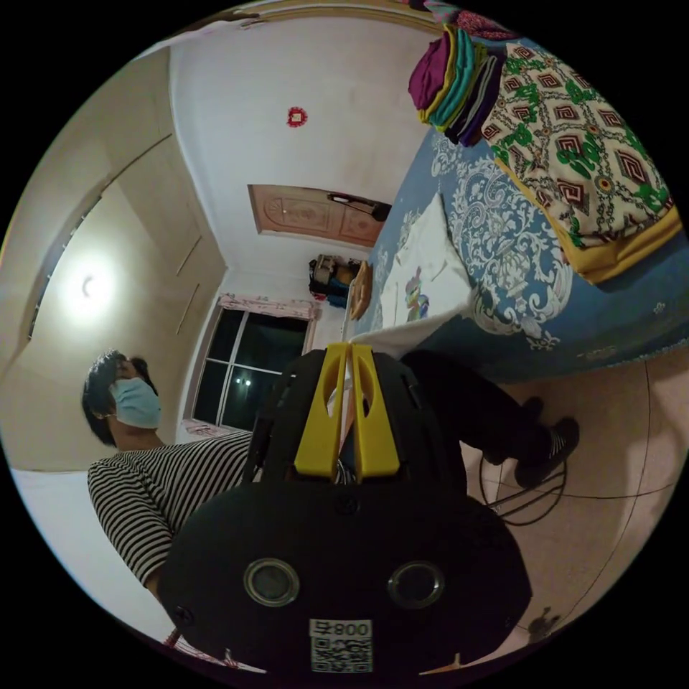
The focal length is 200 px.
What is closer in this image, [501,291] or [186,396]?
[501,291]

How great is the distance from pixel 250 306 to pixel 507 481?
6148mm

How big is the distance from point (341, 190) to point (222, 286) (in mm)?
4448

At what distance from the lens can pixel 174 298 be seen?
11.427ft

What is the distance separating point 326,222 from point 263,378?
4.26 metres

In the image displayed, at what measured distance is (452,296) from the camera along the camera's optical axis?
0.58 metres

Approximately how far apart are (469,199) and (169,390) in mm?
5933

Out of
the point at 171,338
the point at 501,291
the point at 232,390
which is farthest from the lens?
the point at 232,390

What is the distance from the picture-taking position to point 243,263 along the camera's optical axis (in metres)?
5.31

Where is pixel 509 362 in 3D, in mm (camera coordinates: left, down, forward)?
(-451, 33, 451)

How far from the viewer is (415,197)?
0.96m

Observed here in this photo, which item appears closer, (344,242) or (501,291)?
(501,291)

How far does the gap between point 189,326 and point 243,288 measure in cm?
198.4

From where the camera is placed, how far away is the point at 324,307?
5.66 m

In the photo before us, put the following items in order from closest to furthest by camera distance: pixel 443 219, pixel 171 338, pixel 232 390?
pixel 443 219
pixel 171 338
pixel 232 390

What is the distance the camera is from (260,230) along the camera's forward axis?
4292 millimetres

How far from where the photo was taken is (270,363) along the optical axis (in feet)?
17.43

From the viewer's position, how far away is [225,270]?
533.8 cm

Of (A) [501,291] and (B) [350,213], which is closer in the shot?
(A) [501,291]

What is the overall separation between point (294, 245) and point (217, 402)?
4.70 metres

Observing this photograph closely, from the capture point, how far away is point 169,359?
11.916ft

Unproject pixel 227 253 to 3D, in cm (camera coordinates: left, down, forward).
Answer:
(354.3, -286.1, 492.5)

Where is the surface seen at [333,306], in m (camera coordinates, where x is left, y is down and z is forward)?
(0.396, -1.279, 5.656)
